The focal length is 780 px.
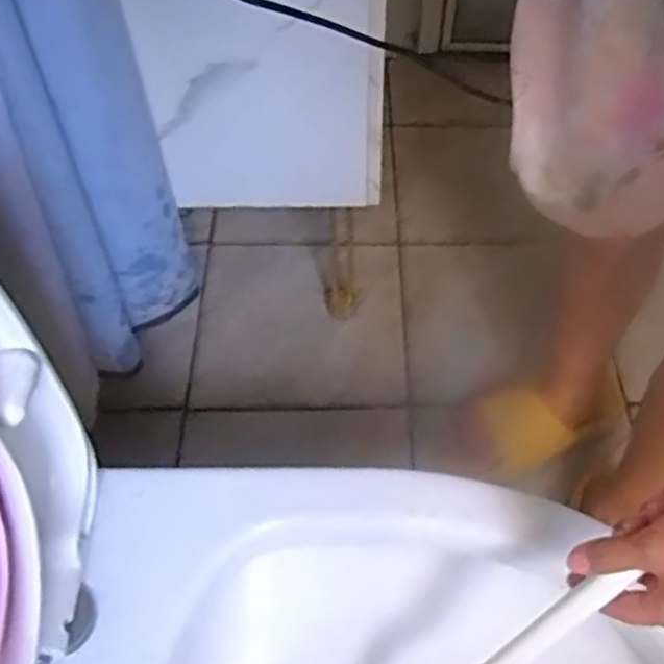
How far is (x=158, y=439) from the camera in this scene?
1.04m

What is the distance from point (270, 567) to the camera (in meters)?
0.70

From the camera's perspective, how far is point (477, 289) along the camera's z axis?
1.17 meters

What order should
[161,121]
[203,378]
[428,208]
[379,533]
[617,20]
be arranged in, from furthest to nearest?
[428,208] → [203,378] → [161,121] → [379,533] → [617,20]

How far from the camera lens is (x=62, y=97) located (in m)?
0.72

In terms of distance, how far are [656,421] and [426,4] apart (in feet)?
3.51

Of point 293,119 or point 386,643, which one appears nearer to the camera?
point 386,643

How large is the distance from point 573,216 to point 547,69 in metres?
0.13

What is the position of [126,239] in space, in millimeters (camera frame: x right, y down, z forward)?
(-226, -105, 880)

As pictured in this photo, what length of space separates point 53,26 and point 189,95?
182 millimetres

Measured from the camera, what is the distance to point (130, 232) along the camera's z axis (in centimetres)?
88.2

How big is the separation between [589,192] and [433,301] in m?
0.56

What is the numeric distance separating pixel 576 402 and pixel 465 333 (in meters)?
0.23

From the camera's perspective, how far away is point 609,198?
23.80 inches

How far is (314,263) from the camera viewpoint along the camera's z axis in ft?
4.05

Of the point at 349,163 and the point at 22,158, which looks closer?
the point at 22,158

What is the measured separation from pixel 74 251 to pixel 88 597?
0.39 meters

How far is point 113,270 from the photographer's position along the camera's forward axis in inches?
35.38

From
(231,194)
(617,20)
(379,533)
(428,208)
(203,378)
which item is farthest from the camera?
(428,208)

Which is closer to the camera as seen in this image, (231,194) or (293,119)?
(293,119)

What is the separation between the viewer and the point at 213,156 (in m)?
0.92

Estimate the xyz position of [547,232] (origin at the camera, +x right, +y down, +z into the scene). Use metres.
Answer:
(0.340, -0.157, 1.198)

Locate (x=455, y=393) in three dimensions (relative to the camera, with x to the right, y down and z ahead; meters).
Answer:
(0.170, 0.083, 1.070)
